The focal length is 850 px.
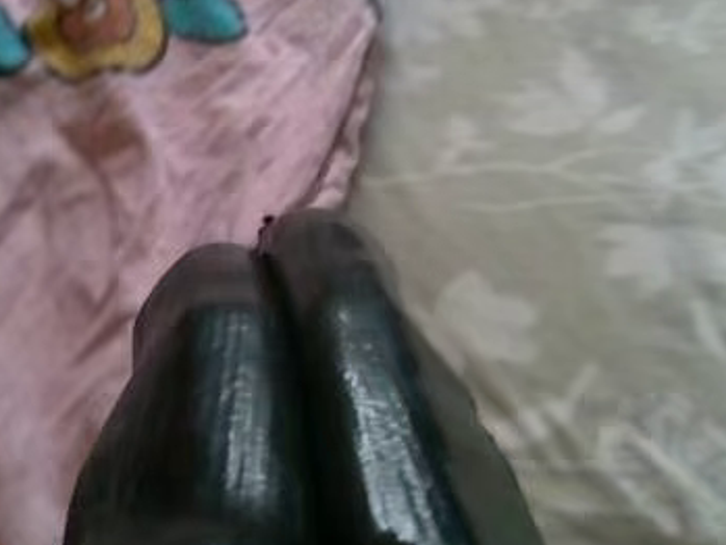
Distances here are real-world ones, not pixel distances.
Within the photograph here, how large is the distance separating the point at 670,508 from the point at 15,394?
23.1cm

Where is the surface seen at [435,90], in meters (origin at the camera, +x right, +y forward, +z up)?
(0.034, 0.407, 0.089)

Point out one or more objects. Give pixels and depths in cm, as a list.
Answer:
- sheet [625,227]: 38.0 cm

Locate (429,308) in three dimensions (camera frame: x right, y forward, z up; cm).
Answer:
(2.5, 34.2, -1.4)

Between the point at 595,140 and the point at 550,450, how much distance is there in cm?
16.1

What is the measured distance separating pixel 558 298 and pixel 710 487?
8.6 cm

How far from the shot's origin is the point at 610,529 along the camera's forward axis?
305 mm

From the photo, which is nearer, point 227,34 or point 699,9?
point 227,34

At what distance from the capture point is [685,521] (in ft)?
1.019

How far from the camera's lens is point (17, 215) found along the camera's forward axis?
30.9 centimetres

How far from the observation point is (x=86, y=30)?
0.342 metres

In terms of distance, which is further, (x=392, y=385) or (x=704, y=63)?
(x=704, y=63)

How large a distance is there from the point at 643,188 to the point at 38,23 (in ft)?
0.921

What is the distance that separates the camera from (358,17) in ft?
1.174

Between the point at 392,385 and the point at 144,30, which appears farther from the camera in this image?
the point at 144,30

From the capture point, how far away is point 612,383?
0.336 meters

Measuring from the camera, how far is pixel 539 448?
31.7 cm

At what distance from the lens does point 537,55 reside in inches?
17.02
